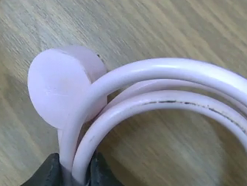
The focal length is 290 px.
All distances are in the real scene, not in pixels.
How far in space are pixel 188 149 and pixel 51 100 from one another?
2.96 inches

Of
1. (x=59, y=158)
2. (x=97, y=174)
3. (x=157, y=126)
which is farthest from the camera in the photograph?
(x=157, y=126)

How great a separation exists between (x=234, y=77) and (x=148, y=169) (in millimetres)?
74

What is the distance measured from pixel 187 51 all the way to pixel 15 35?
0.095 metres

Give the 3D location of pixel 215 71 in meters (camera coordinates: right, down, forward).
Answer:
(0.029, -0.006, 0.099)

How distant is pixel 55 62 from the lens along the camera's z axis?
12.7 cm

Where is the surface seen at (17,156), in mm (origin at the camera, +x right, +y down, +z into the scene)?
(-60, 36, 158)

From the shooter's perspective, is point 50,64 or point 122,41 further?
point 122,41

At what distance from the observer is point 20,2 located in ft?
0.544

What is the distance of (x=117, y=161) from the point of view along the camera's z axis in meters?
0.154

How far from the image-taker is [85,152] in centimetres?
12.0

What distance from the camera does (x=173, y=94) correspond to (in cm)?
11.2

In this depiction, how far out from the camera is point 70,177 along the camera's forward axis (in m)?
0.125

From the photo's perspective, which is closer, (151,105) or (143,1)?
(151,105)

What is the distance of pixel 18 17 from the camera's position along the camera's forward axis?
165 millimetres

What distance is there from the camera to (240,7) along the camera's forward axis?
15.9cm

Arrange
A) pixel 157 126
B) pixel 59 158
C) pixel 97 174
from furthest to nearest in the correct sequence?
pixel 157 126, pixel 59 158, pixel 97 174

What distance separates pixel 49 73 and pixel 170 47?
0.067 metres

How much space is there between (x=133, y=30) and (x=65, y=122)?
0.065m

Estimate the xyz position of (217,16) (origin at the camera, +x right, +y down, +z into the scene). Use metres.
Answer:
(0.047, -0.038, 0.159)

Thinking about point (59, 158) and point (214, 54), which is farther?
point (214, 54)

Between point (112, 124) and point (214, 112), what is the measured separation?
39mm

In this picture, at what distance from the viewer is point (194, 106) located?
0.112m
